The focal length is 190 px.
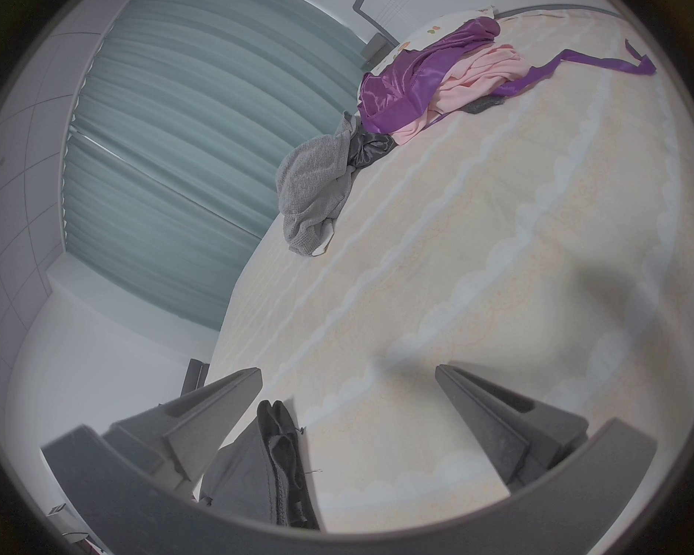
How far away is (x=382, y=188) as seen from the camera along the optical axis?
23.9 cm

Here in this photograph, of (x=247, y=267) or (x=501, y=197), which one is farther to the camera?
(x=247, y=267)

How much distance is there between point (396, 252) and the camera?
6.56 inches

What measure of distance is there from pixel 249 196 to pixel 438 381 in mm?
1646

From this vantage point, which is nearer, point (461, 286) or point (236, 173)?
point (461, 286)

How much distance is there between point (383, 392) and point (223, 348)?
0.781 metres

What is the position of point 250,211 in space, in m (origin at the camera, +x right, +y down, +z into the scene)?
(-0.791, -0.538, 1.417)

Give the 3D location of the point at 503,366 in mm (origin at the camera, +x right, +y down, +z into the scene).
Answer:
(75, 43, 71)

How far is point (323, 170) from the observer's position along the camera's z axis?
0.305m

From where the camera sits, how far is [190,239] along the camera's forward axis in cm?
142.6

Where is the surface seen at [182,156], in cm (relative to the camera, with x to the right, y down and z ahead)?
(-122.3, -90.2, 99.2)

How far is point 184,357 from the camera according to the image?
176.9 centimetres

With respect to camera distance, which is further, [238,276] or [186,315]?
[186,315]

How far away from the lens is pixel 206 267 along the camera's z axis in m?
1.654

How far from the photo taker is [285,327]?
27.8cm

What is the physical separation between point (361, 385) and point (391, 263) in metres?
0.103

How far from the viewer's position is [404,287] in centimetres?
14.2

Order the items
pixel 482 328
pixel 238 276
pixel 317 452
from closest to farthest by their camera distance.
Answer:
pixel 482 328 < pixel 317 452 < pixel 238 276

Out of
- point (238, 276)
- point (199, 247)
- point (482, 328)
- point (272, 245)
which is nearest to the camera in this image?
point (482, 328)

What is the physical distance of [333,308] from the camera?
0.203 m

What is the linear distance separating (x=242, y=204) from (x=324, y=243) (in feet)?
4.747

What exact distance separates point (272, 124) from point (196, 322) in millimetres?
2445

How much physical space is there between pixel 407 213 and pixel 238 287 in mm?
1180
